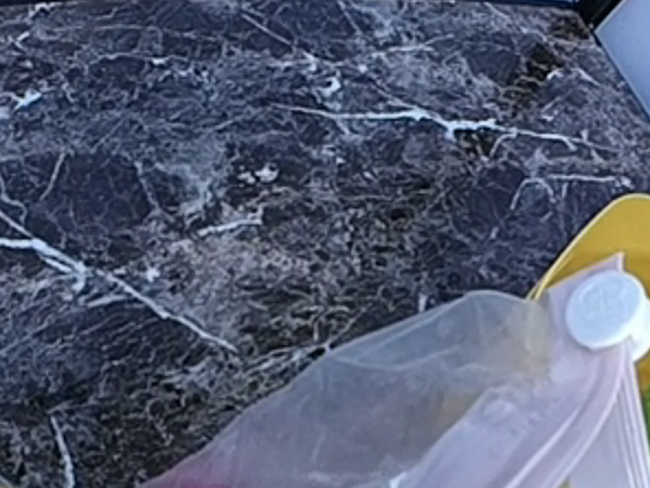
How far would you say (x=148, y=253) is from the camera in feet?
1.360

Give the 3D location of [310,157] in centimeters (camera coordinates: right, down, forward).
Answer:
(-0.9, -5.8, 50.1)

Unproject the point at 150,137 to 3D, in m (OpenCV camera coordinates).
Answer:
(-0.107, -0.067, 0.457)

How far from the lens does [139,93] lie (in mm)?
473

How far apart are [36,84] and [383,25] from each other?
0.294 metres

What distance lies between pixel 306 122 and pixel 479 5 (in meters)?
0.280

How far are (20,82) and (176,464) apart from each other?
0.840 ft

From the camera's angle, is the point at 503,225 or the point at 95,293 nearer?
the point at 95,293

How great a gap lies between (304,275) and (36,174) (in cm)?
16.9

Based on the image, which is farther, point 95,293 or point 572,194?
point 572,194

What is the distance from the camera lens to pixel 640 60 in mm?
794

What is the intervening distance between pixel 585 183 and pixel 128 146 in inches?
14.82

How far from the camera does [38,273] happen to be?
0.383 meters

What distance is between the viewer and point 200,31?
1.720 feet

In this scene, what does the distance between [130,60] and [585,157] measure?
1.270 feet

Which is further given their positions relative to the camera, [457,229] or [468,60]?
[468,60]

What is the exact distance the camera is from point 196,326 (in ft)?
1.323

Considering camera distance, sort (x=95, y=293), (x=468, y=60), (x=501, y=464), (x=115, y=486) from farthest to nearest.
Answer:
(x=468, y=60)
(x=95, y=293)
(x=115, y=486)
(x=501, y=464)

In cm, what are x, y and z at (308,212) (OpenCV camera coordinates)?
(-1.0, -2.0, 47.5)

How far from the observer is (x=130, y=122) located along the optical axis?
458 mm

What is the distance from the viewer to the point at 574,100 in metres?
0.672

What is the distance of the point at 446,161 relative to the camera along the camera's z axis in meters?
0.552

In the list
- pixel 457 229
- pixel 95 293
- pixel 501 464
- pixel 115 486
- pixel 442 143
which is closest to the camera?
pixel 501 464
